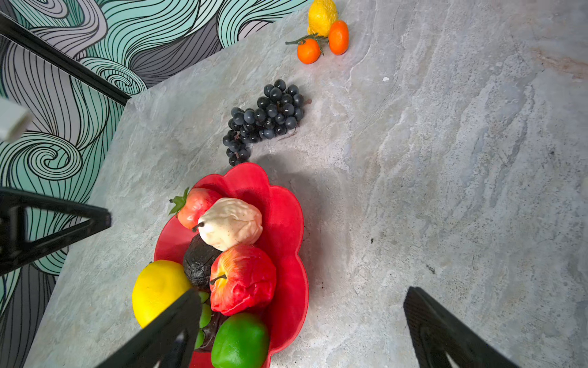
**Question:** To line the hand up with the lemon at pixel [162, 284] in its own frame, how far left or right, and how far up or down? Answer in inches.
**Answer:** The in-plane displacement from the gripper axis to the lemon at pixel [162, 284] amounts to 6.6in left and 5.0in down.

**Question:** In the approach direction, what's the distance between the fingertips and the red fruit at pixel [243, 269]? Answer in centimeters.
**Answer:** Roughly 9.3cm ahead of the tips.

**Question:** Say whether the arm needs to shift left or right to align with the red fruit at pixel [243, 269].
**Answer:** Looks like left.

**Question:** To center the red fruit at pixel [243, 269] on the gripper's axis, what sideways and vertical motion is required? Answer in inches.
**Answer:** It's 2.4in left and 3.4in down in the gripper's frame.

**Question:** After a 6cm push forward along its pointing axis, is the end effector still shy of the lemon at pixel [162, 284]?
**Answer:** yes

